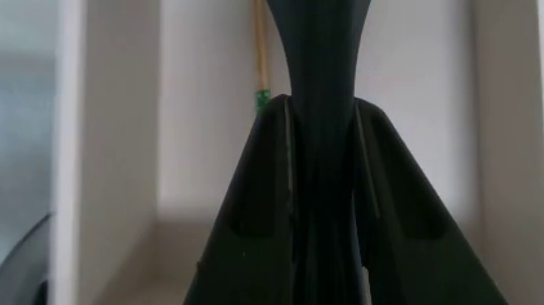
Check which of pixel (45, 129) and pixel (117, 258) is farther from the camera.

pixel (45, 129)

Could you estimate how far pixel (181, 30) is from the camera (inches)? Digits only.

15.4

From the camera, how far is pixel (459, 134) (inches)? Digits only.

14.0

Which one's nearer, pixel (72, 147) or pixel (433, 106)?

pixel (72, 147)

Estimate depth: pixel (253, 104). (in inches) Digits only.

15.3

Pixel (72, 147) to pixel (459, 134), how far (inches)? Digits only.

11.9

